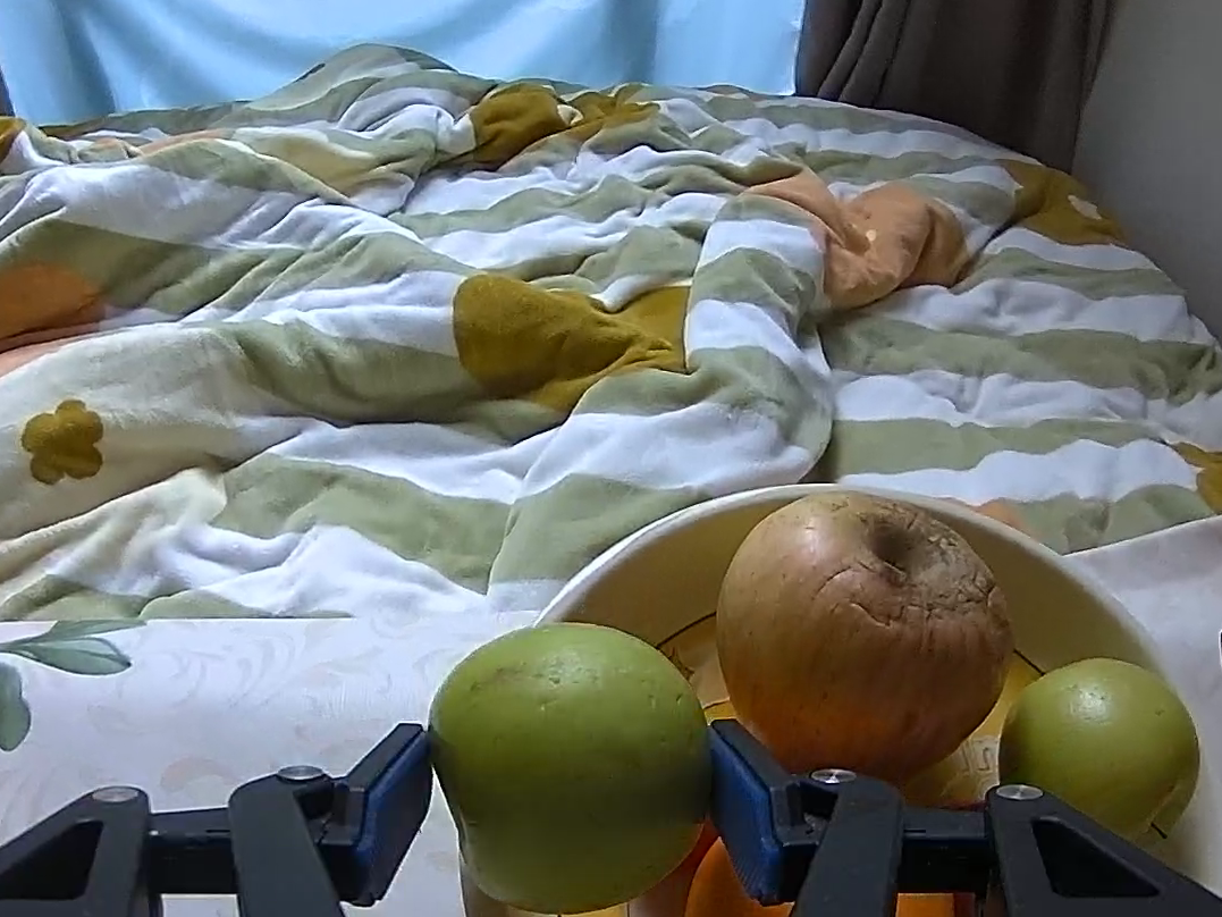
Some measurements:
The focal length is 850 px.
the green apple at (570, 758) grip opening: 0.042 m.
